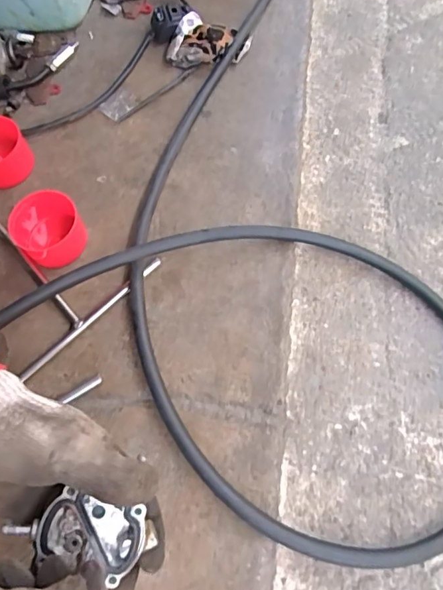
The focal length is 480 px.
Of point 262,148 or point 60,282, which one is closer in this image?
point 60,282

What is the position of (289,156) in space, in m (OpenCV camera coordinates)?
(0.076, -0.161, 0.526)

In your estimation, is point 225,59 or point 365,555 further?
point 225,59

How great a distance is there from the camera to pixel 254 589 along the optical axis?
402 millimetres

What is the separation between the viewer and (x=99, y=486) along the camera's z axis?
29.3 cm

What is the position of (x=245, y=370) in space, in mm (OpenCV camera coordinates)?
(21, 65, 453)

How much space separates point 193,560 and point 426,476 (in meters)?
0.213

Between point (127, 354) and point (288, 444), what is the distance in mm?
166

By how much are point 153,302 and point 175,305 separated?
0.072 feet

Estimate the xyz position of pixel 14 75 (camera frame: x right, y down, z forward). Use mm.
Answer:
(-273, -291, 580)

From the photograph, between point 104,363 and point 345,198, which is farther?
point 345,198

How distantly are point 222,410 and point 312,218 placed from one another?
222mm

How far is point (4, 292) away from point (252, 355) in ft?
0.849

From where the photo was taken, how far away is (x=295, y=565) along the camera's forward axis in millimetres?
420

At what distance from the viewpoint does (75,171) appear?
1.719 ft

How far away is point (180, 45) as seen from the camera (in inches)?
22.34

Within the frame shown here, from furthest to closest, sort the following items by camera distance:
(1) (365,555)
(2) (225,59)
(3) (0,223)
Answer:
(2) (225,59), (3) (0,223), (1) (365,555)

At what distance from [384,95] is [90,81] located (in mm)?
376

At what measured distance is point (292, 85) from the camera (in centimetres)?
56.6

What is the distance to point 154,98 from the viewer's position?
0.560 meters

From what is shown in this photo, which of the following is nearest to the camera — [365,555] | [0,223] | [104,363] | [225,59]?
[365,555]

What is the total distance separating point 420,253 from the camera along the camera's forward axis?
1.698 ft

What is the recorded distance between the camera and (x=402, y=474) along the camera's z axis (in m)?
0.449
